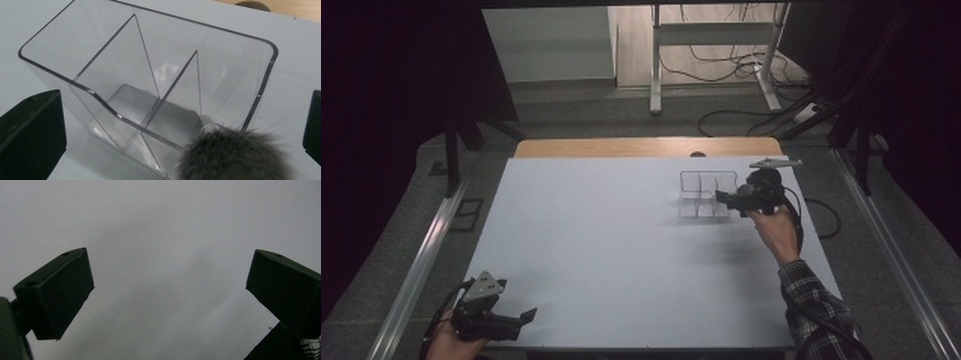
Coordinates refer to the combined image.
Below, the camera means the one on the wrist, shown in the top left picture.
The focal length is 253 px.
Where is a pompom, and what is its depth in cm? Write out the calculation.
Pixel: (235, 177)
Endpoints: (178, 177), (289, 177)
Size in pixels = 289 - 178 = 111 px
Actual size ~ 2.5 cm
Distance = focal length * actual size / size in pixels = 253 * 2.5 / 111 = 5.7 cm
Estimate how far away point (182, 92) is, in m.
0.157
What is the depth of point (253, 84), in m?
0.145
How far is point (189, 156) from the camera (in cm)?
6.1
